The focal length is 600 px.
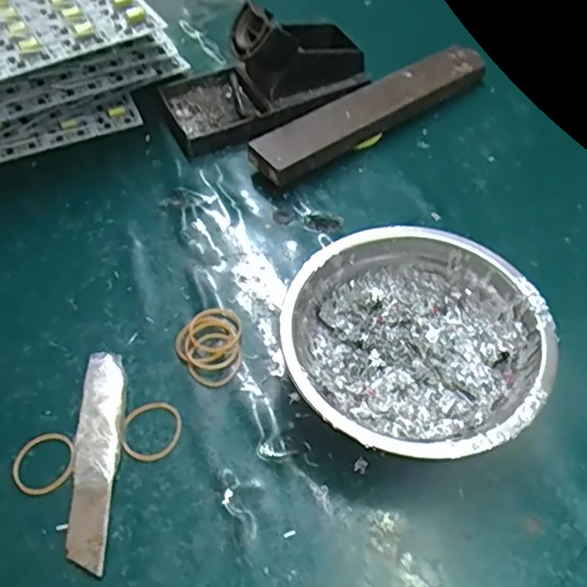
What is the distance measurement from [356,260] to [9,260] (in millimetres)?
217

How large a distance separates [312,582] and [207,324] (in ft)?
0.468

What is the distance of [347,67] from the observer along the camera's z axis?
1.438 ft

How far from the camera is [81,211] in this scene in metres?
0.396

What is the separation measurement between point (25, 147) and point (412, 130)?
0.277 metres

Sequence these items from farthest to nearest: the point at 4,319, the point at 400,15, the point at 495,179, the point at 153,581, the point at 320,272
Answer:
the point at 400,15 > the point at 495,179 > the point at 4,319 > the point at 320,272 > the point at 153,581

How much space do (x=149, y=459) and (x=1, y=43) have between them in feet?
0.845

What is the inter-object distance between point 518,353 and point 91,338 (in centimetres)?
22.6

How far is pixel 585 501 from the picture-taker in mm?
275

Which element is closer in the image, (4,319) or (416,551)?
(416,551)

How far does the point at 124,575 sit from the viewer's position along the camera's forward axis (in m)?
0.263

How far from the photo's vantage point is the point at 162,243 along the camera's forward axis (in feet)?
1.234

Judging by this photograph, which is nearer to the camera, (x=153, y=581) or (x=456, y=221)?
(x=153, y=581)

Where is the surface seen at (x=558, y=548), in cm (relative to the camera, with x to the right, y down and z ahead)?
(11.6, 11.2, 26.4)

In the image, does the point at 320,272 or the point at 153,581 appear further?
the point at 320,272

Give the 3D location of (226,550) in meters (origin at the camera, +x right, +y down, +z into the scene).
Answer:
(-0.030, 0.115, 0.269)

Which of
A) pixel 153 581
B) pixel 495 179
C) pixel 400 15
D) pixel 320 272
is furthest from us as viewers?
pixel 400 15

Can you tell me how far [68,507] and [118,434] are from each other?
1.53 inches

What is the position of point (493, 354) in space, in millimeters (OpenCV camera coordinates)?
(101, 31, 305)

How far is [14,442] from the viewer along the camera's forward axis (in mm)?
302

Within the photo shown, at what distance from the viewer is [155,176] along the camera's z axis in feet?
1.349

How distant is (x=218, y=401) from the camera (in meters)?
0.312

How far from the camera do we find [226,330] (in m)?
0.332
